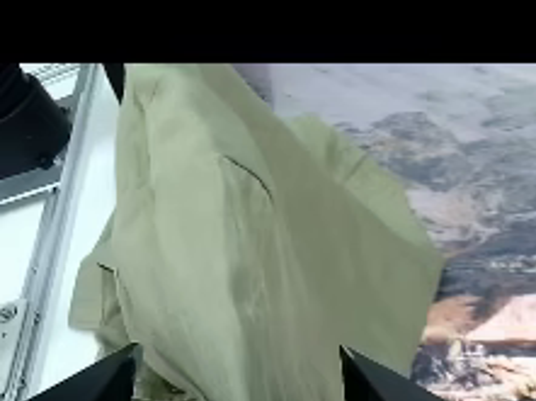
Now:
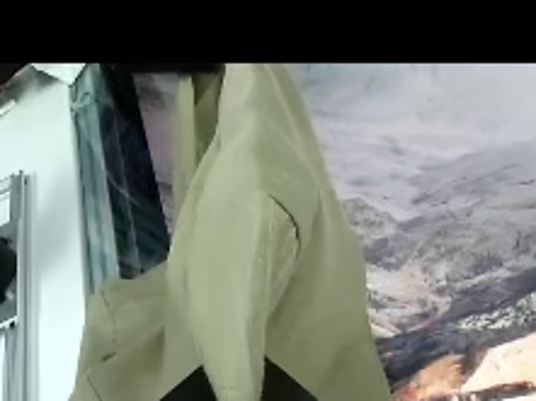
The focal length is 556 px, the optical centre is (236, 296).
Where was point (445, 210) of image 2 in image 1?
[516, 137]
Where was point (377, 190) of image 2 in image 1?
[446, 107]
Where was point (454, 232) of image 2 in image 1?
[521, 161]
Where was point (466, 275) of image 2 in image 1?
[523, 208]
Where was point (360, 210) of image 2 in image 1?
[419, 125]
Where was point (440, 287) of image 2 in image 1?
[488, 217]
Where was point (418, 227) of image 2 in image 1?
[481, 150]
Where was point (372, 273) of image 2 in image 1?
[414, 191]
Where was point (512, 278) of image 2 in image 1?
out of view
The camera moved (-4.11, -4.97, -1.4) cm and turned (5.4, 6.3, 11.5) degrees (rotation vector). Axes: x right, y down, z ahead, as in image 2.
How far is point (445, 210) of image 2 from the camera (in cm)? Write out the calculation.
Match in image 1: (516, 137)
Lens distortion: small
Corrected for the turn = (516, 137) rotated by (-5.4, -6.3, -11.5) degrees = (408, 155)
Shift in y = 155 - 210 = -55 px
Pixels from centre = 155 - 296 = -141 px
Depth = (focal length × move down - pixels from centre × move ahead) / shift = (556 × (-4.97) - (-141) × (-1.4)) / (-55) = (-2763.32 - 197.4) / (-55) = -2960.72 / (-55) = 53.8 cm
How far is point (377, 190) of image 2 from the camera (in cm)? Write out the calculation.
Match in image 1: (446, 107)
Lens distortion: small
Corrected for the turn = (446, 107) rotated by (-5.4, -6.3, -11.5) degrees = (340, 139)
Shift in y = 139 - 190 = -51 px
Pixels from centre = 139 - 296 = -157 px
Depth = (focal length × move down - pixels from centre × move ahead) / shift = (556 × (-4.97) - (-157) × (-1.4)) / (-51) = (-2763.32 - 219.8) / (-51) = -2983.12 / (-51) = 58.5 cm
